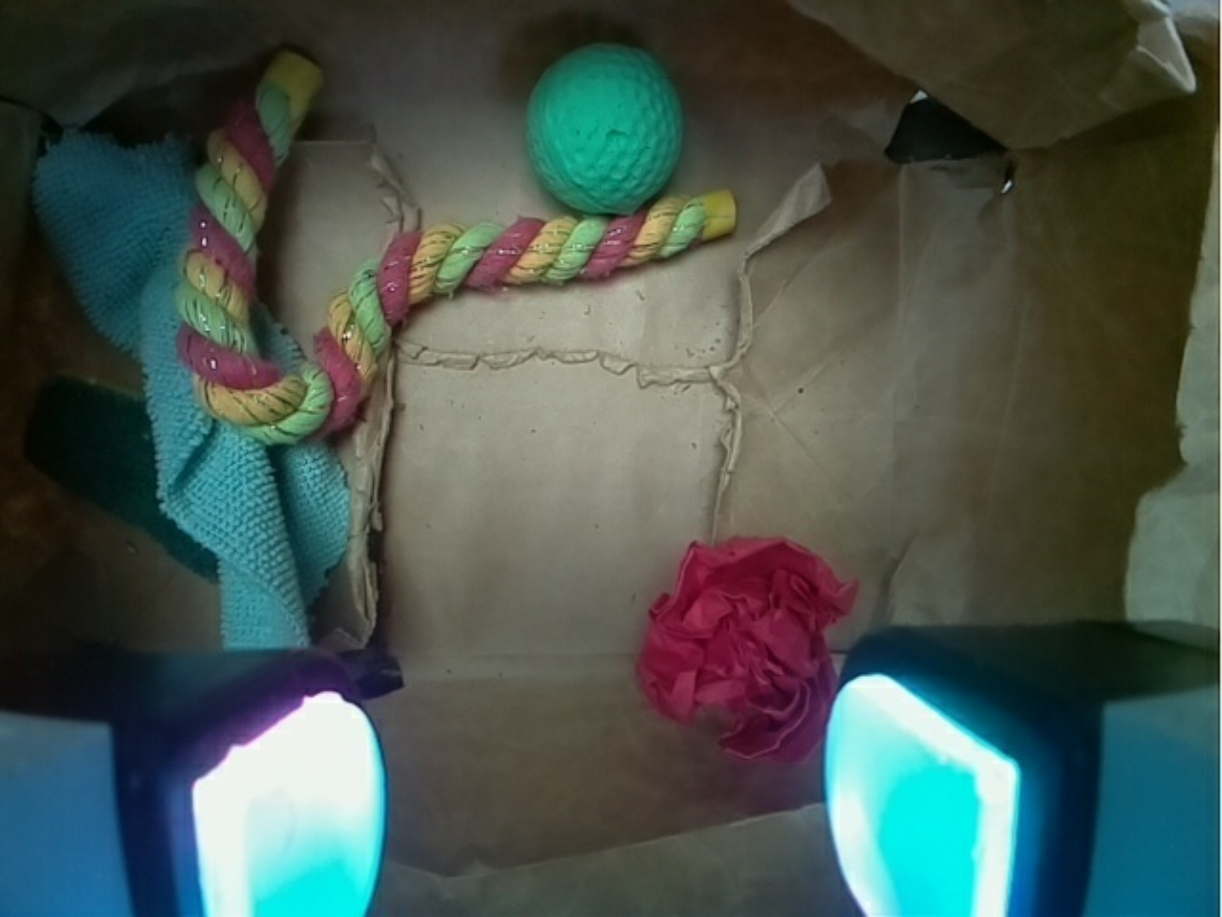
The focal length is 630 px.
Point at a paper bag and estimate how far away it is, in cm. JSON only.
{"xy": [554, 476], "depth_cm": 20.3}
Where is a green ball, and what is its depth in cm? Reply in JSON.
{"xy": [606, 128], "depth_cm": 15.6}
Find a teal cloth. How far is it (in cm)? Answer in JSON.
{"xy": [201, 430], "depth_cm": 15.4}
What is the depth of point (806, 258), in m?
0.194
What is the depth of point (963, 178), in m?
0.174
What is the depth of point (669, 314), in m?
0.200
